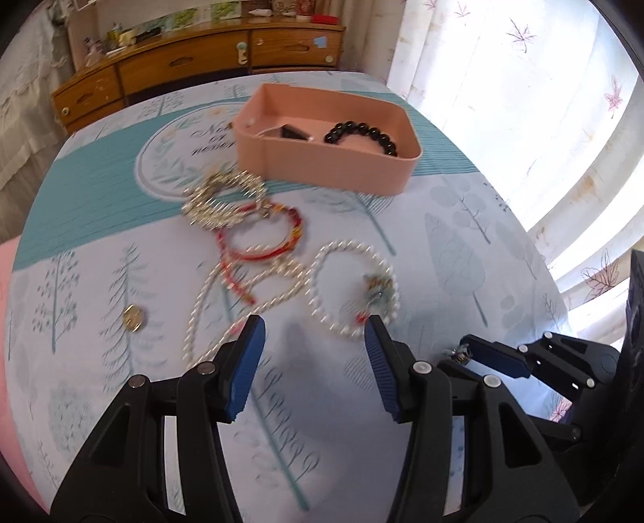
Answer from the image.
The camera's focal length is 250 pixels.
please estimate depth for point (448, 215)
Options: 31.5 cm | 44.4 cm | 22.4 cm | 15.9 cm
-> 22.4 cm
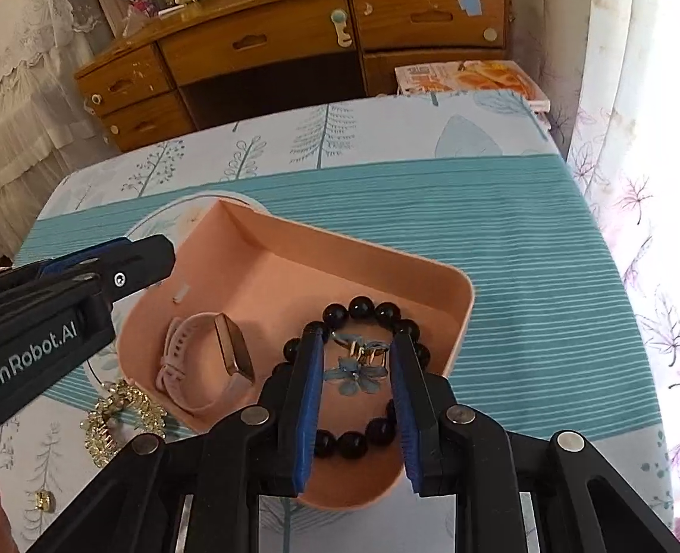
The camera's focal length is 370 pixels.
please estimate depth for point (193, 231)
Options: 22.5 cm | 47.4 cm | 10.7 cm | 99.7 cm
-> 22.5 cm
